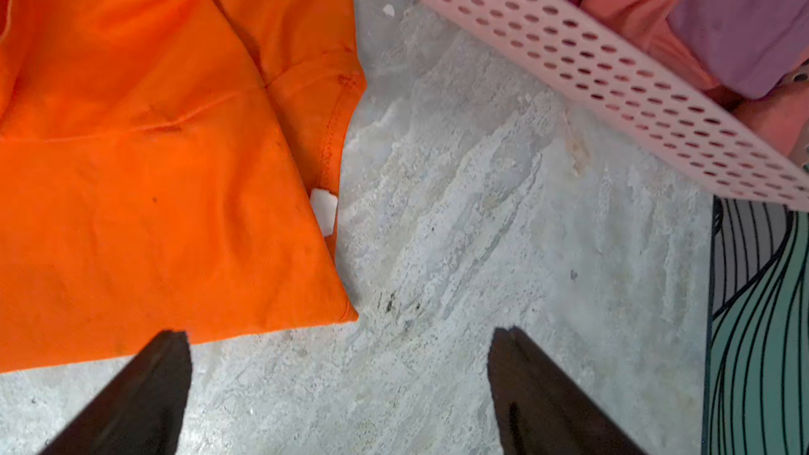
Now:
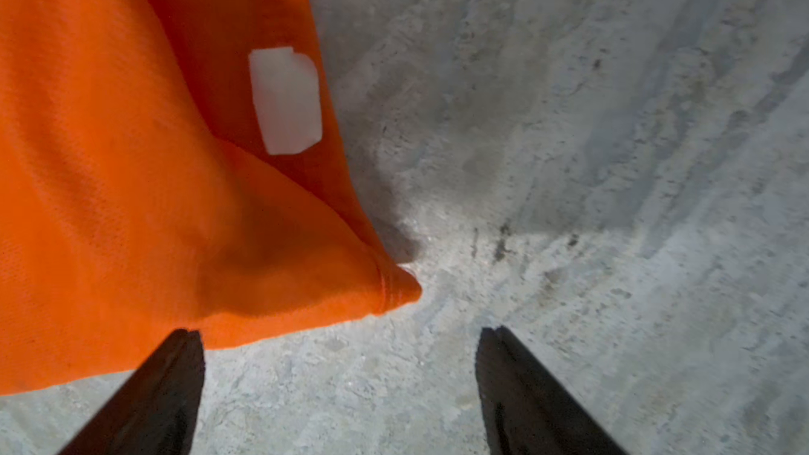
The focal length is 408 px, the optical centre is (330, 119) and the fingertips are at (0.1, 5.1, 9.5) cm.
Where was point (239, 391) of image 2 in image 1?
[238, 382]
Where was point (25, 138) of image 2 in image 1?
[228, 199]
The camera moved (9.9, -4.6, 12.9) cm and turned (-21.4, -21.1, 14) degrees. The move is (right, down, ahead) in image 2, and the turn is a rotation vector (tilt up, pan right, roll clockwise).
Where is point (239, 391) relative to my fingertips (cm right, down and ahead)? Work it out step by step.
In image 1: (238, 382)
Lens distortion: small
Corrected for the turn = (238, 382) rotated by (21.4, 21.1, -14) degrees = (433, 198)
Shift in x = 433 - 239 = 194 px
Pixels from centre = 433 - 330 = 103 px
Depth = (focal length × move right - pixels from centre × move ahead) / shift = (408 × 9.9 - 103 × 12.9) / 194 = (4039.2 - 1328.7) / 194 = 2710.5 / 194 = 14.0 cm
Right of the camera ≈ -3.1 cm
Down from the camera ≈ 8.7 cm
Offset = (right, down, depth) - fingertips = (-3.1, 8.7, 14.0) - (0.1, 5.1, 9.5) = (-3.2, 3.6, 4.5) cm
Would closing now pinch that exact spot? no
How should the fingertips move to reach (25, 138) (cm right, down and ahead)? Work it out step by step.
In image 1: (228, 199)
Lens distortion: small
Corrected for the turn = (228, 199) rotated by (21.4, 21.1, -14) degrees = (384, 48)
Shift in x = 384 - 25 = 359 px
Pixels from centre = 384 - 330 = 54 px
Depth = (focal length × move right - pixels from centre × move ahead) / shift = (408 × 9.9 - 54 × 12.9) / 359 = (4039.2 - 696.6) / 359 = 3342.6 / 359 = 9.3 cm
Right of the camera = (x - centre x) × depth / focal length = (25 - 330) × 9.3 / 408 = -7.0 cm
Down from the camera = (y - centre y) × depth / focal length = (138 - 119) × 9.3 / 408 = 0.4 cm
Offset = (right, down, depth) - fingertips = (-7.0, 0.4, 9.3) - (0.1, 5.1, 9.5) = (-7.1, -4.7, -0.2) cm
Would closing now pinch that exact spot? no
